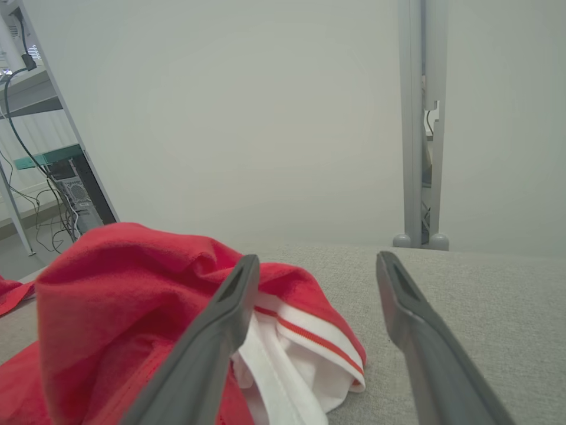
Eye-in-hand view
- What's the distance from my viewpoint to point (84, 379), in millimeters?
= 122
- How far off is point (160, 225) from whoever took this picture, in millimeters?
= 952
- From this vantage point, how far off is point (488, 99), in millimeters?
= 443
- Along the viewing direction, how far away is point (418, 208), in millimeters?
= 563
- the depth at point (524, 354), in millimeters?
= 162
